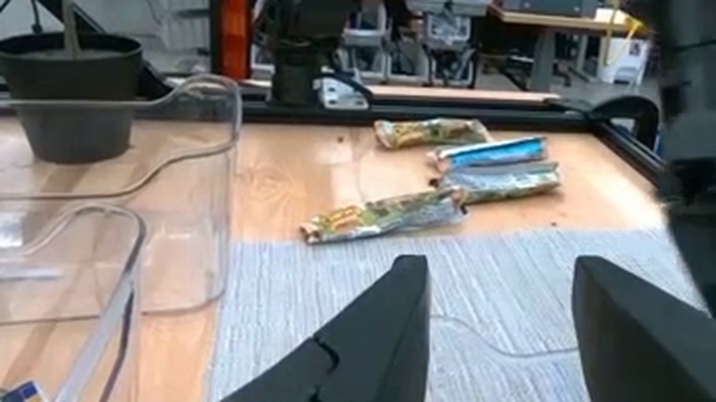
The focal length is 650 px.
What depth does the camera see the spot at (x=609, y=283) at?
88mm
closer one? the spot at (x=215, y=126) / the spot at (x=537, y=172)
the spot at (x=537, y=172)
Judge whether the spot at (x=599, y=297) lies more than 52mm away from the camera.
yes
Which one is farther, camera-wise: the spot at (x=58, y=289) or the spot at (x=283, y=381)?
the spot at (x=58, y=289)
What distance is the spot at (x=494, y=201) from the camera at?
569mm
